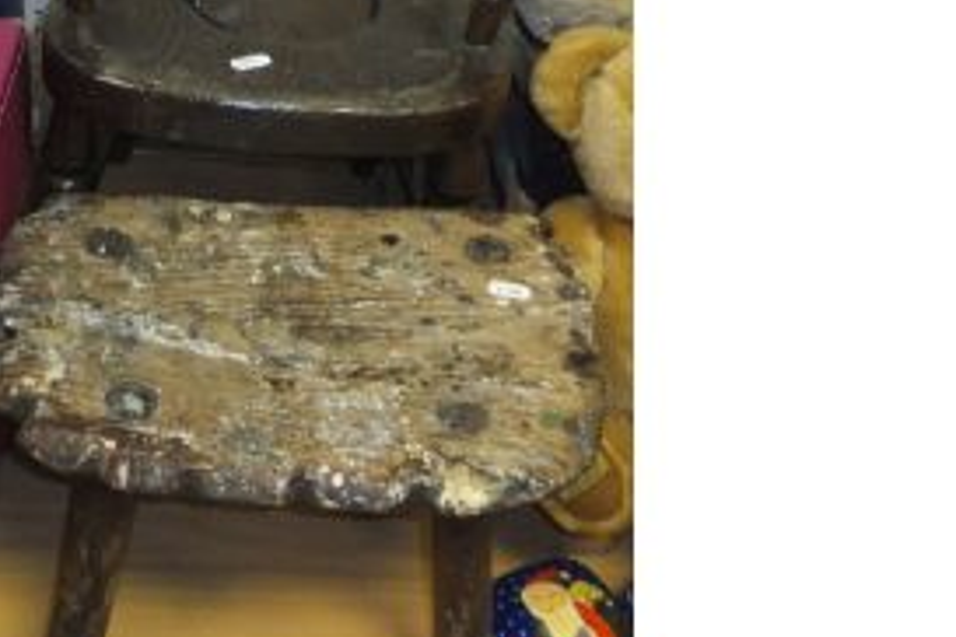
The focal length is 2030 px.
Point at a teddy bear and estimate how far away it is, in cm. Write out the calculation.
Pixel: (597, 250)
Edge pixels: (590, 29), (611, 537)
Apparent span = √((611 − 590)² + (537 − 29)²) = 508 px
Physical span ≈ 34.2 cm
Distance = focal length × physical span / apparent span = 2030 × 34.2 / 508 = 136.7 cm
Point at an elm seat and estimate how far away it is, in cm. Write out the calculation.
Pixel: (285, 12)
Edge pixels: (54, 12), (506, 50)
Apparent span = √((506 − 54)² + (50 − 12)²) = 454 px
Physical span ≈ 29.6 cm
Distance = focal length × physical span / apparent span = 2030 × 29.6 / 454 = 132.4 cm
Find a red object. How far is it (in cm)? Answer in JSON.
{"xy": [1, 166], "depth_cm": 127.9}
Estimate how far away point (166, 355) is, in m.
1.11
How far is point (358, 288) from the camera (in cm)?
116.4
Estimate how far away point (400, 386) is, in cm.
110.4
